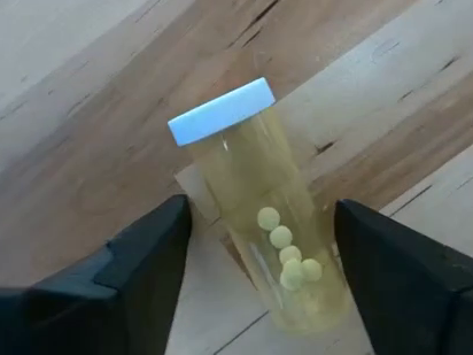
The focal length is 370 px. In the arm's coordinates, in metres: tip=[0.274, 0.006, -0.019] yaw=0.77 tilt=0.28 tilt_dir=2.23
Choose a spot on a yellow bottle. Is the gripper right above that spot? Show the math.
Yellow bottle: pixel (265, 233)
Where the gripper would land: (268, 216)
Gap right in the image ≈ -0.003 m
Gap up in the image ≈ 0.000 m
Image right, in the arm's axes = (cos(yaw), sin(yaw)) = (cos(0.77), sin(0.77)) = (0.718, 0.696)
Image up, in the arm's axes = (-sin(yaw), cos(yaw)) = (-0.696, 0.718)
Move = gap right × image right + gap up × image up = -0.003 × (0.718, 0.696) + 0.000 × (-0.696, 0.718) = (-0.002, -0.002) m
Target = tip + move = (0.274, 0.006) + (-0.002, -0.002) = (0.272, 0.004) m
Distance to move = √((-0.002)² + (-0.002)²) = 0.003 m
Lined up (within 0.02 m)? 0.003 < 0.02, so yes
